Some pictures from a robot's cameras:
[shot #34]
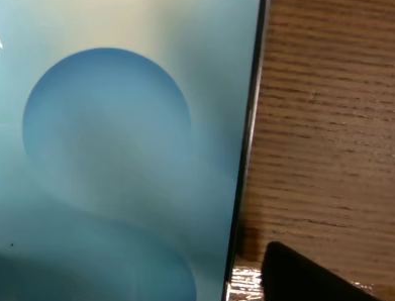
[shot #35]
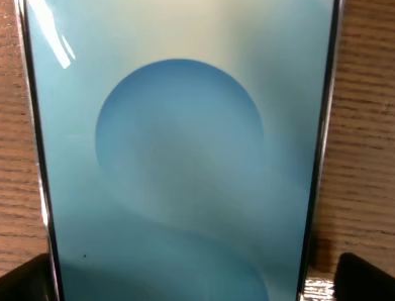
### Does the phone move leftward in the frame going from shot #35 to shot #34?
yes

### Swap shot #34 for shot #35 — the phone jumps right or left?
right

